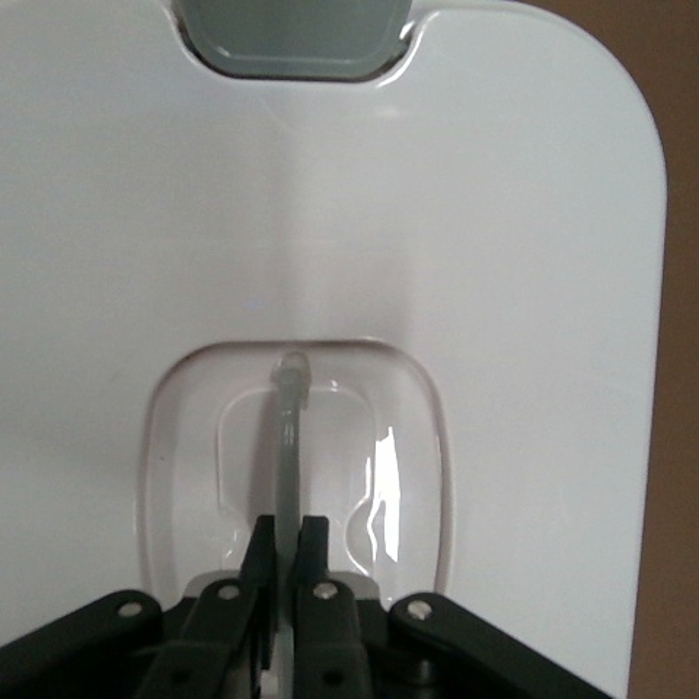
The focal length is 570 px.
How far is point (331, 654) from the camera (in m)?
0.091
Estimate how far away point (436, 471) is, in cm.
17.3
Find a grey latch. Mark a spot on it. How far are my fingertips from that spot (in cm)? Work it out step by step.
Where the fingertips would meet: at (291, 569), depth: about 16.4 cm
Grey latch: at (303, 40), depth: about 14.7 cm
Forward = object depth - fingertip depth = 14.7 - 16.4 = -1.7 cm
Right of the fingertips: about 0.4 cm
Down from the fingertips: about -14.5 cm
Total distance = sqrt(forward^2 + right^2 + down^2) = sqrt((-1.7)^2 + 0.4^2 + (-14.5)^2) = 14.6 cm
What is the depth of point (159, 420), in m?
0.182
